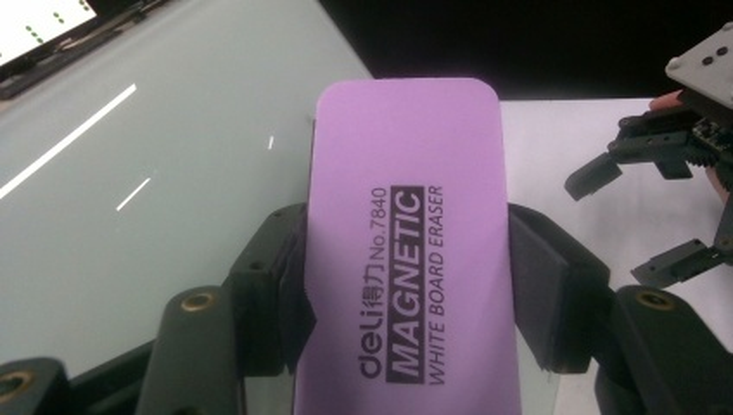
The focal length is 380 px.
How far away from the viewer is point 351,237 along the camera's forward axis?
83 mm

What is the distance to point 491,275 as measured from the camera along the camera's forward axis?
80 mm

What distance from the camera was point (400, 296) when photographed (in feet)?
0.259

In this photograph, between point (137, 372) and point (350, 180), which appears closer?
point (137, 372)

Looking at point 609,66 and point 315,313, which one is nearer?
point 315,313

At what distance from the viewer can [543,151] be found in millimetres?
412

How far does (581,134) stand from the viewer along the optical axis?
0.412 m

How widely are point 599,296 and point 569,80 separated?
0.599 meters

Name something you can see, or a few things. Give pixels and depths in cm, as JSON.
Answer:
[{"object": "purple eraser", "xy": [407, 251], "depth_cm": 8.1}]

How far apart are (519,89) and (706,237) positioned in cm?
34.9

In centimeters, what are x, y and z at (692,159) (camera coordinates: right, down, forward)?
(22.0, -3.2, 25.1)

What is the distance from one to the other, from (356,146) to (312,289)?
34mm

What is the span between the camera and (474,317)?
0.077 metres

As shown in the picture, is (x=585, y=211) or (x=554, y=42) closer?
(x=585, y=211)

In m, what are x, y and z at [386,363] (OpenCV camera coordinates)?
(0.004, 0.031, 0.075)

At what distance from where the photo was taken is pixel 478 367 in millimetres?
76

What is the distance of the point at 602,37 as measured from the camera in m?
0.518

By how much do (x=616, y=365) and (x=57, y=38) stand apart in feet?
6.451
